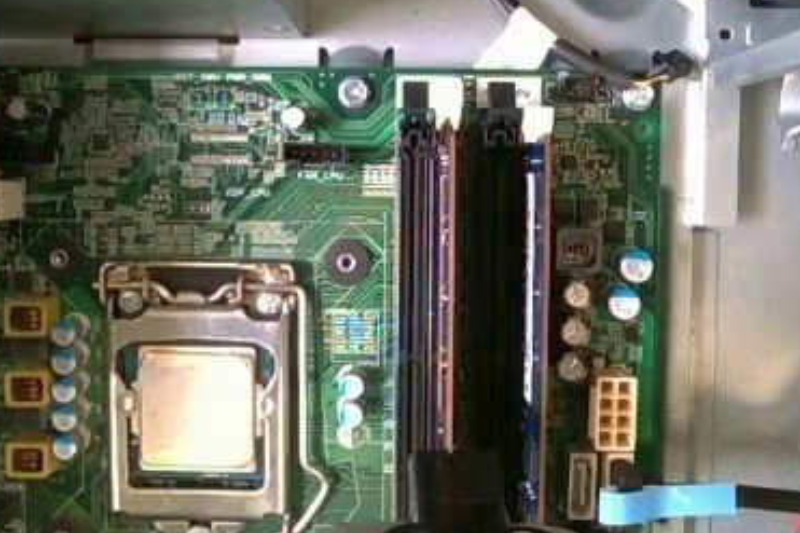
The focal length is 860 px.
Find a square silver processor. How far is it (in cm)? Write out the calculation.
Pixel: (195, 393)
Edges: (196, 348), (196, 471)
Apparent span = 471 - 348 = 123 px
Actual span: about 3.2 cm
Distance = focal length * actual span / apparent span = 860 * 3.2 / 123 = 22.4 cm
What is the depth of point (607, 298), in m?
0.214
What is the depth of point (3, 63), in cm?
22.6
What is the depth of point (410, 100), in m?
0.200
